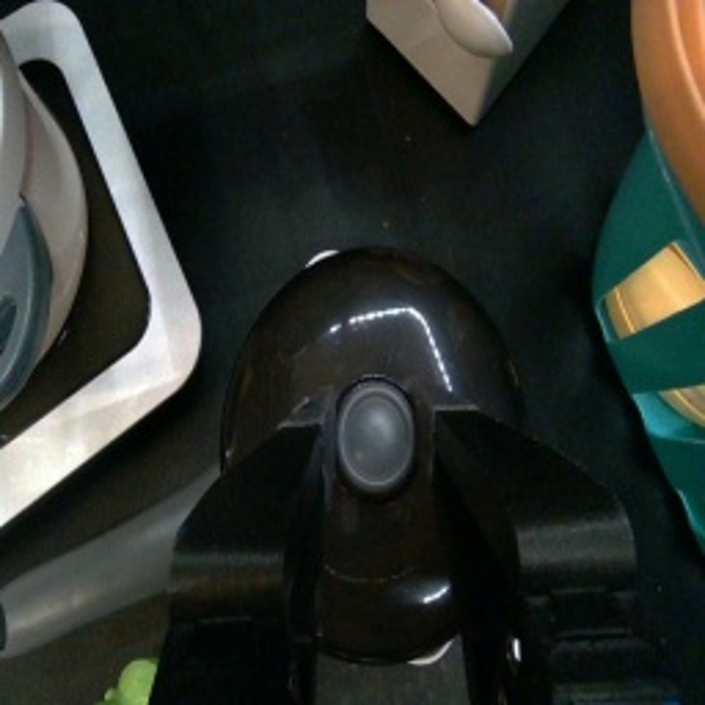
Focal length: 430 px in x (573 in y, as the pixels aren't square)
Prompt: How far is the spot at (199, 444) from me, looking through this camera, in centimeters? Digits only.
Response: 19.6

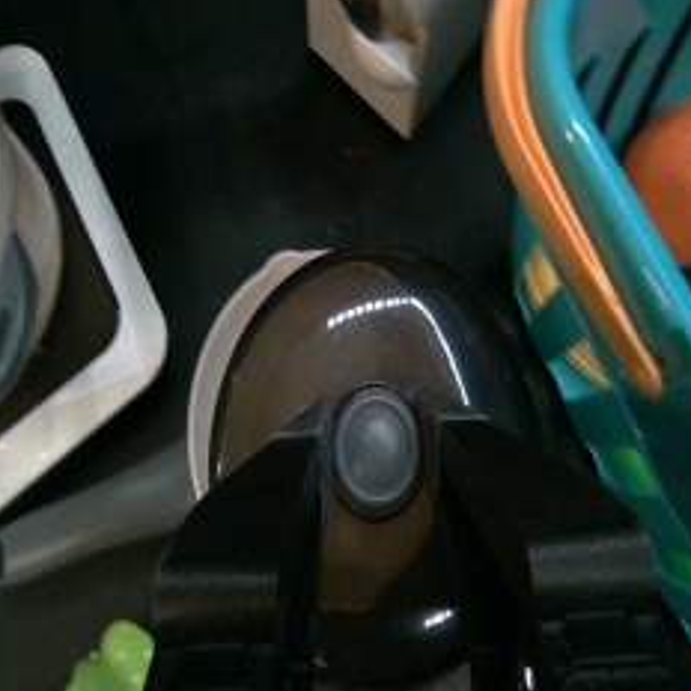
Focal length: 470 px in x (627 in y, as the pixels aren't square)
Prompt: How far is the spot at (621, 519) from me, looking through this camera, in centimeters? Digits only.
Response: 7.4

